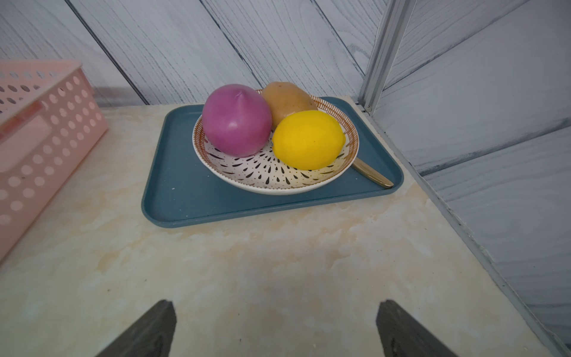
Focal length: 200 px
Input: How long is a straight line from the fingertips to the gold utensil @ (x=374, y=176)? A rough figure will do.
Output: About 8 in.
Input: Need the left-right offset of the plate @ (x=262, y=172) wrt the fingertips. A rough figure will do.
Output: Left 1 in.
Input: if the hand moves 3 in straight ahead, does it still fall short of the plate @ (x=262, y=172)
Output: Yes.
